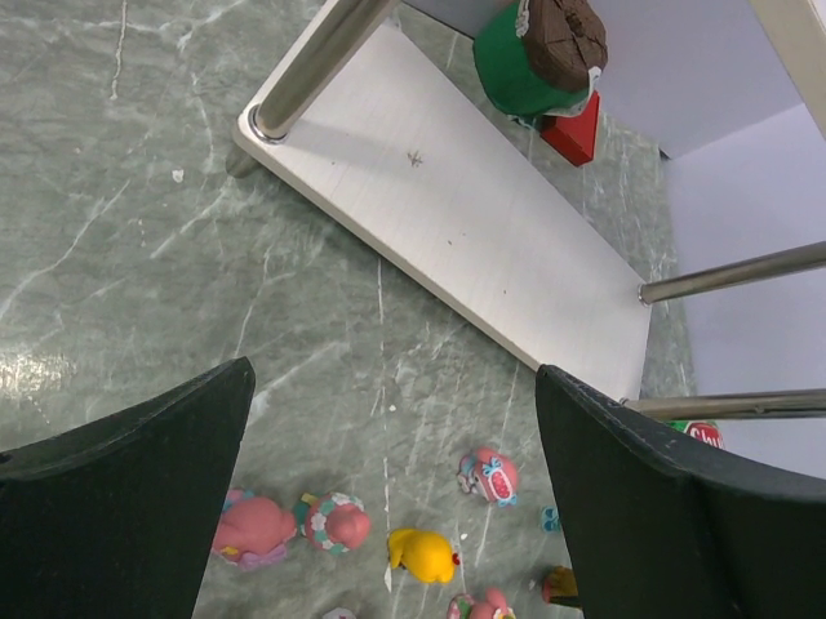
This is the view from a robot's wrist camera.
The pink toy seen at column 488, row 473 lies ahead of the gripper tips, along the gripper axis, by 9.3 cm.
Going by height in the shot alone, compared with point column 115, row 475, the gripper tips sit higher.
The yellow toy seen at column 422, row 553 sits 29.7 cm from the gripper's fingertips.
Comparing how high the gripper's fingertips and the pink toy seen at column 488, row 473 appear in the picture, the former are higher.
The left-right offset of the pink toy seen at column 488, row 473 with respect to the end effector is 7.3 cm to the right.
